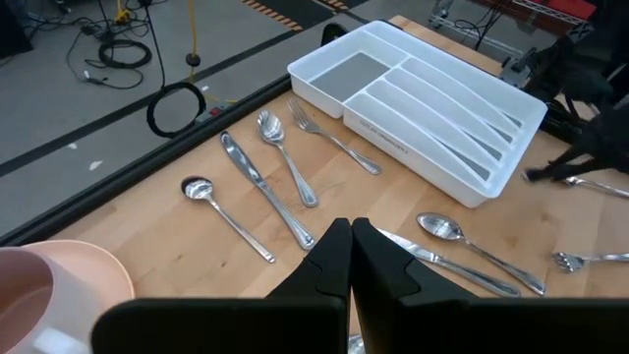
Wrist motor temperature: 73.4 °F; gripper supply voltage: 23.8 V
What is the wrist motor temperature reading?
73.4 °F

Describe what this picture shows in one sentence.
A black gripper is over a wooden table with scattered metal cutlery, an empty white cutlery tray, and a pink cup and plate at the left edge.

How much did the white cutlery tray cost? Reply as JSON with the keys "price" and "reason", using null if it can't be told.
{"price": null, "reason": "The photo does not show what the tray cost."}

Guess how far the tray at pixel x=423, y=98 is from the lens. Give it in cm. Round it. Use a full sentence.
The camera is separated from the tray at pixel x=423, y=98 by 59 cm.

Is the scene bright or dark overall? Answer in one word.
Bright

